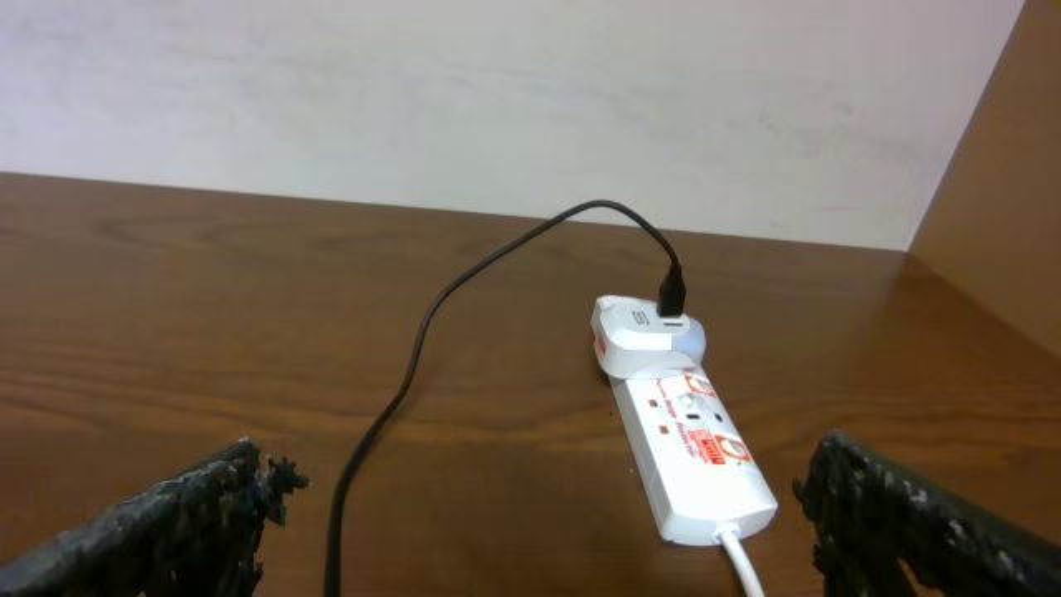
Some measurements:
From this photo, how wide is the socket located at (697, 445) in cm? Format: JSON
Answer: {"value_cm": 6.2}
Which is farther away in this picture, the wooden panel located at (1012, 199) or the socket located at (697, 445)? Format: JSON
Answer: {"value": "wooden panel"}
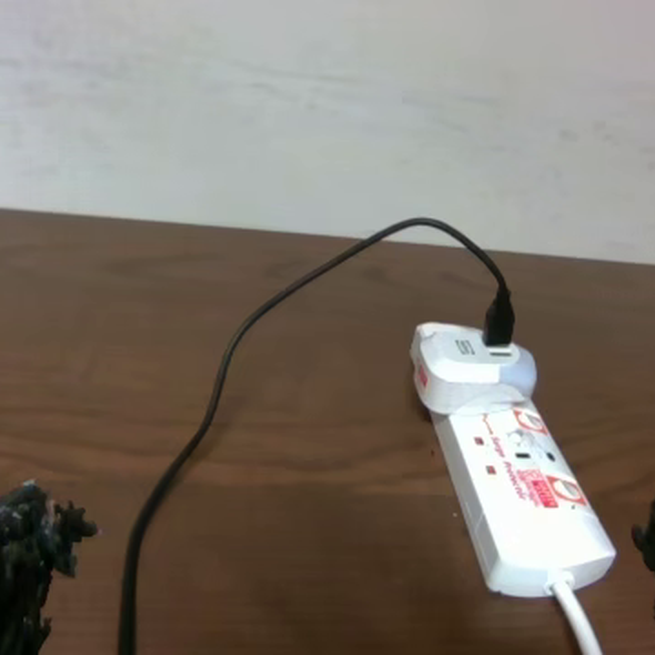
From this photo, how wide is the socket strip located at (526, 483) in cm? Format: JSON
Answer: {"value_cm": 6.4}
